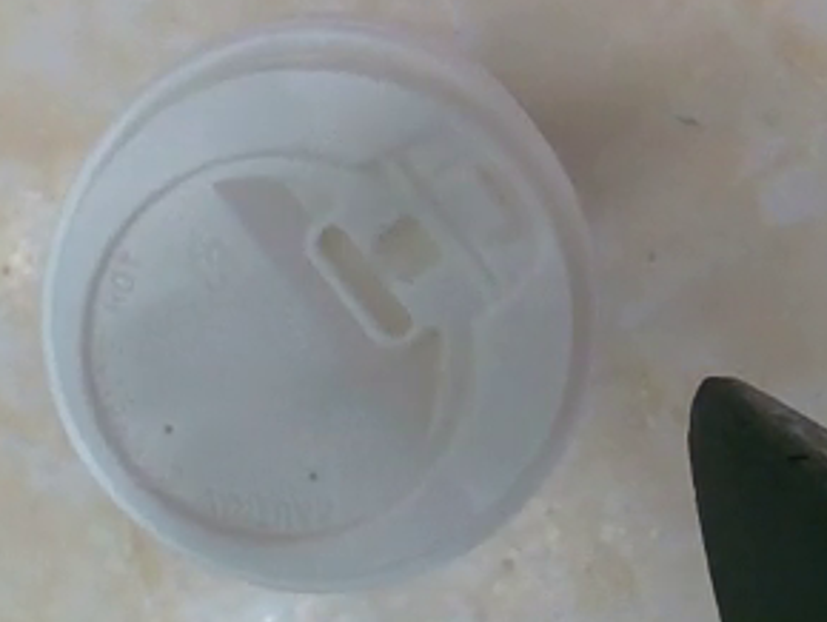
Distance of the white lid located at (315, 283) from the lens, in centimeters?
18.5
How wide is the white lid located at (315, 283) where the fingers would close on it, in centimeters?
8.1
